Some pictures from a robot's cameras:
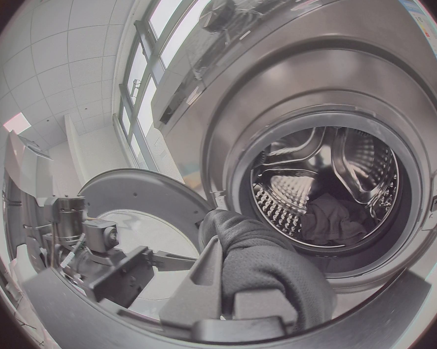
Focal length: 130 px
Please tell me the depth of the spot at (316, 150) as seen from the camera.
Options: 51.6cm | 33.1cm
33.1cm
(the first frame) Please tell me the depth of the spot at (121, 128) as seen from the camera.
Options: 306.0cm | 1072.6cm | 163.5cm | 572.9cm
306.0cm
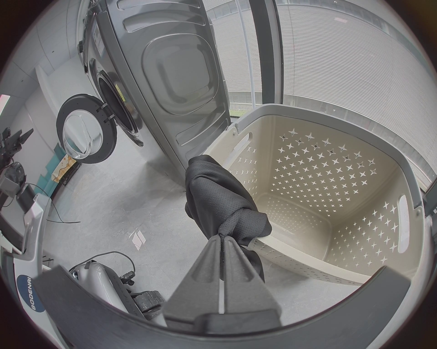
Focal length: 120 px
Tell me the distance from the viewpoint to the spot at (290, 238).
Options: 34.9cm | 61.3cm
34.9cm
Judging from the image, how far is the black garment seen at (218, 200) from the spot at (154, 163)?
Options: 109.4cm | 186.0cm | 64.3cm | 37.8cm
64.3cm
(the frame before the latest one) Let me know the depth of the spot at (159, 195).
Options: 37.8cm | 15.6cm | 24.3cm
24.3cm
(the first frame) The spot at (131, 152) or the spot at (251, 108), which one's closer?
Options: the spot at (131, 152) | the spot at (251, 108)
the spot at (251, 108)
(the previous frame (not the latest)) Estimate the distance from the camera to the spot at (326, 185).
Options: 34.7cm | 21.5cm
34.7cm
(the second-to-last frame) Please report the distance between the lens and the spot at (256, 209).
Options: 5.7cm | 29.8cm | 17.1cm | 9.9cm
29.8cm
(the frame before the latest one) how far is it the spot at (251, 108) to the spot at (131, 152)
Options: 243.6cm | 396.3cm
396.3cm
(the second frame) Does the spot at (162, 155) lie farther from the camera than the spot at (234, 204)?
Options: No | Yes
Yes
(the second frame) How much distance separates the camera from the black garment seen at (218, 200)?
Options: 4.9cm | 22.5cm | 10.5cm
10.5cm
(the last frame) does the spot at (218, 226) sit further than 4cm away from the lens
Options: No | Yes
Yes
